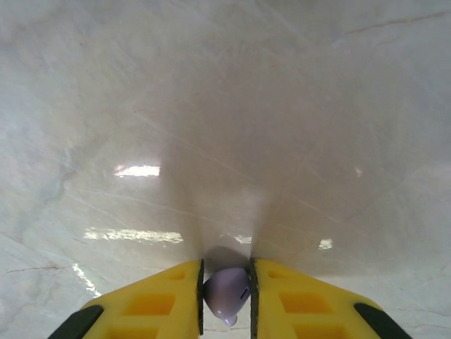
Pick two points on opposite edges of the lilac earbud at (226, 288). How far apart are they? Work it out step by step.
Physical span ~ 1.7 cm
Edges: (214, 314), (238, 267)
Span in the image = sqrt((238 - 214)**2 + (314 - 267)**2) = 53 px
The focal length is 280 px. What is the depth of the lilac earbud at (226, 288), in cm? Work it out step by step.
Distance = focal length * physical span / span in the image = 280 * 1.7 / 53 = 9.0 cm
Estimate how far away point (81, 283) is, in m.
0.112
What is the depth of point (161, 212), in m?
0.084
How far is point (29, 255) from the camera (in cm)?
10.5
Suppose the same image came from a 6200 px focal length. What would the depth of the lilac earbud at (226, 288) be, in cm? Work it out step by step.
Distance = focal length * physical span / span in the image = 6200 * 1.7 / 53 = 198.9 cm
